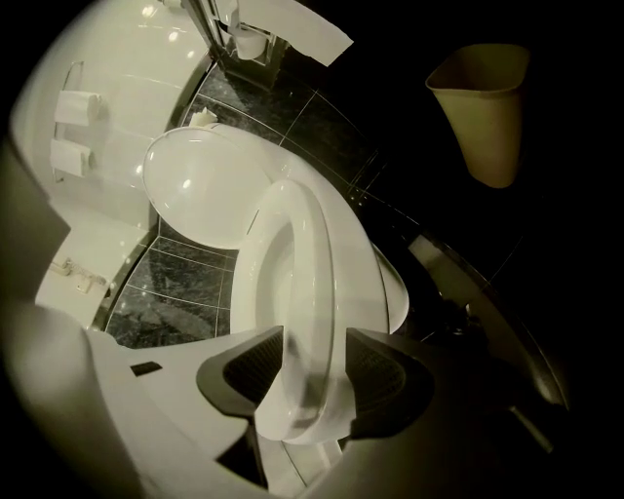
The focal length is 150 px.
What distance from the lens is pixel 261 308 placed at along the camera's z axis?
0.352 m

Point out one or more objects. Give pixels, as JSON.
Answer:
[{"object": "beige bin", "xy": [483, 106]}]

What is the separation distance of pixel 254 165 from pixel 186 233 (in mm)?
332

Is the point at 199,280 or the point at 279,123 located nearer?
the point at 279,123

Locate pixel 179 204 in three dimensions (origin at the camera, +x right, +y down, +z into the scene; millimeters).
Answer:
(-422, -161, 361)

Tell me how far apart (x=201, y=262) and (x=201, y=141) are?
575 mm

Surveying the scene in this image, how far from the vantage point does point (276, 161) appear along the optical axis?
1.201 ft

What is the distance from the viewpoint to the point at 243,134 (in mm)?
323

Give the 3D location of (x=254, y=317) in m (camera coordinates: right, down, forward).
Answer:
(-0.139, 0.151, 0.326)

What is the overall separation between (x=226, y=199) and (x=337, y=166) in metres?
0.515

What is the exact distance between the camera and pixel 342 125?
51.1cm

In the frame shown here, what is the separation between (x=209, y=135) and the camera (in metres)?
0.271

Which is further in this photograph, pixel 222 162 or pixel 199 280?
pixel 199 280

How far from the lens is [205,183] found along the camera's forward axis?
34.6cm

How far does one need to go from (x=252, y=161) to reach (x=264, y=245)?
0.734 ft

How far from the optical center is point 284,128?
1.554ft

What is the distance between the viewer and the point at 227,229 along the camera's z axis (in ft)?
1.401

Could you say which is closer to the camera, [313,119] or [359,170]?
[313,119]
